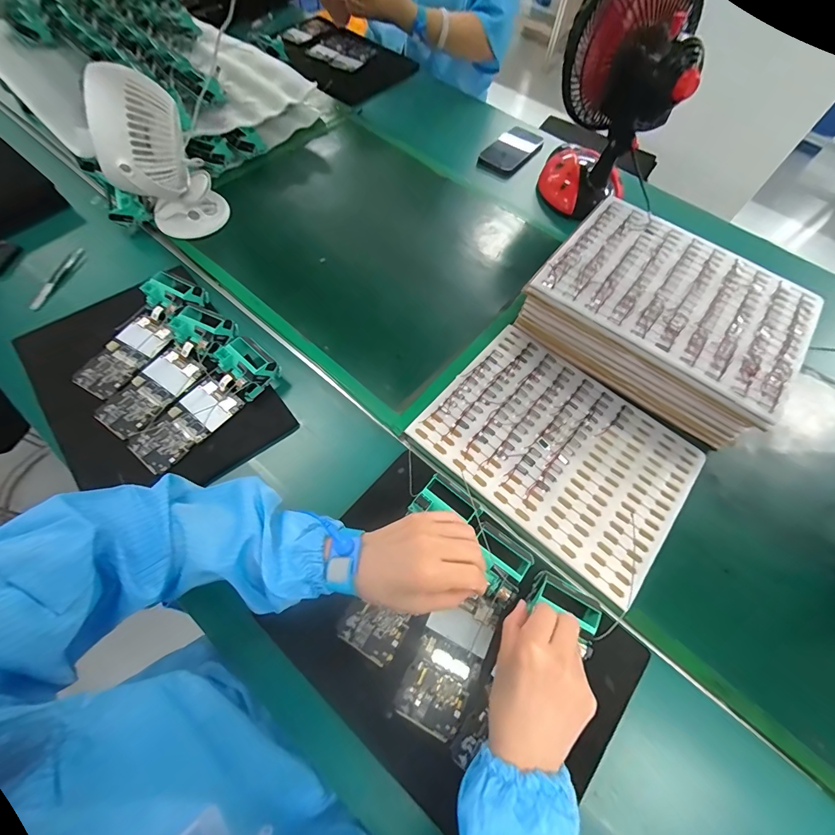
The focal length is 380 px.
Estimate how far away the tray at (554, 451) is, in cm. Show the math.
Edges: (463, 371), (667, 537)
Real size ≈ 34.6 cm
Size in the image = √((667 - 463)² + (537 - 371)²) = 263 px
Depth = focal length · real size / size in the image = 380 · 34.6 / 263 = 50.0 cm
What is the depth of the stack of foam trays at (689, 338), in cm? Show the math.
Edges: (540, 267), (788, 389)
Real size ≈ 39.4 cm
Size in the image = √((788 - 540)² + (389 - 267)²) = 276 px
Depth = focal length · real size / size in the image = 380 · 39.4 / 276 = 54.2 cm
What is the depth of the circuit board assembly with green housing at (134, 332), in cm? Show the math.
Edges: (81, 387), (188, 281)
Real size ≈ 21.5 cm
Size in the image = √((188 - 81)² + (387 - 281)²) = 151 px
Depth = focal length · real size / size in the image = 380 · 21.5 / 151 = 54.1 cm
